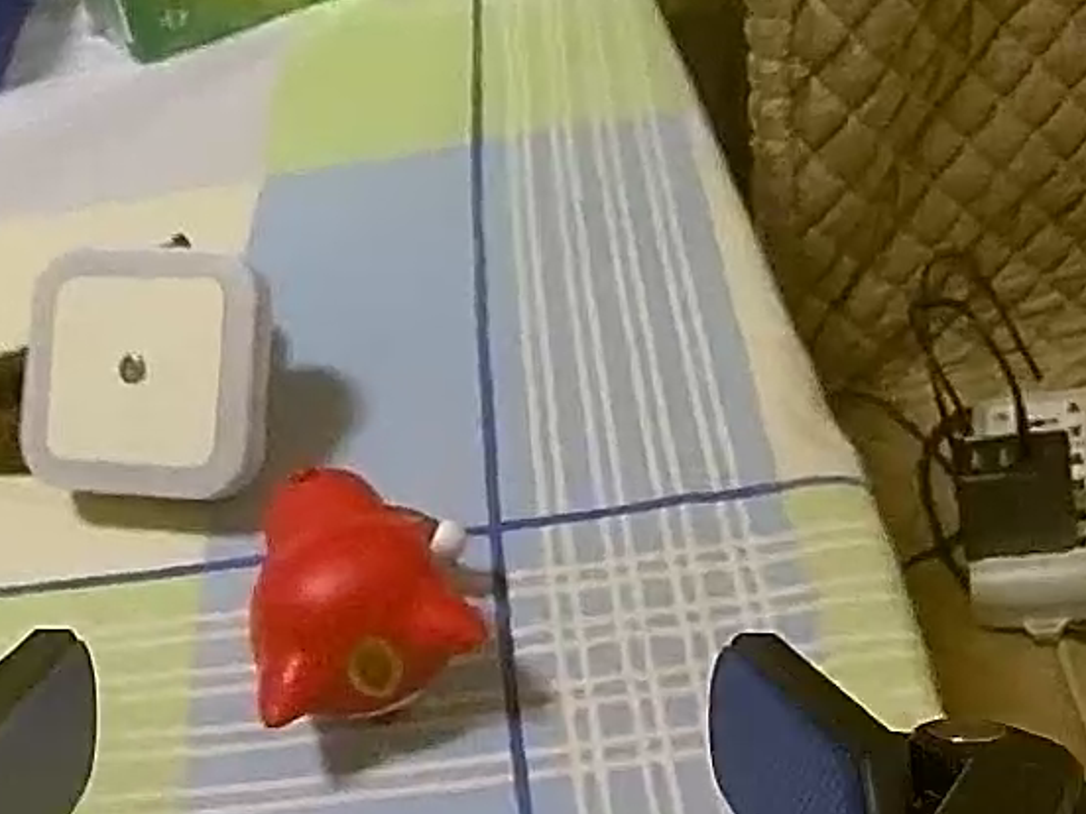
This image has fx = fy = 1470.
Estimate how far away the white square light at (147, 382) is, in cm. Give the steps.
Real span ≈ 6.7 cm
Endpoints: (139, 500), (157, 247)
Apparent span = √((157 - 139)² + (500 - 247)²) = 254 px
Depth = focal length × real span / apparent span = 1470 × 6.7 / 254 = 38.8 cm
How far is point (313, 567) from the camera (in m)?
0.316
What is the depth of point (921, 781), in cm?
9.2
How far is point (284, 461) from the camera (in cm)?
40.1
